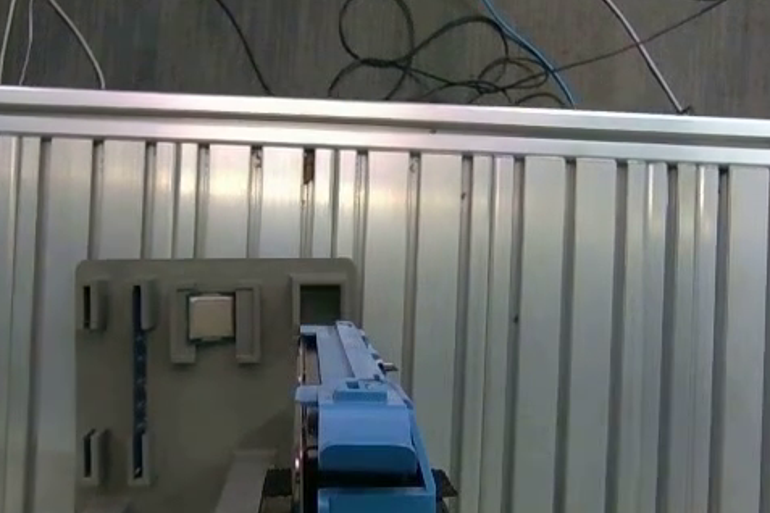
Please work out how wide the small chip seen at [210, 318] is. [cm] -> ~3.2 cm.
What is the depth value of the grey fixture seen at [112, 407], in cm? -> ~47.0 cm.
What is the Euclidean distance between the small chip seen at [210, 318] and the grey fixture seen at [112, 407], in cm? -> ~9.9 cm.
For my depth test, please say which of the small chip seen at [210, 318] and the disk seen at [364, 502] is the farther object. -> The small chip.
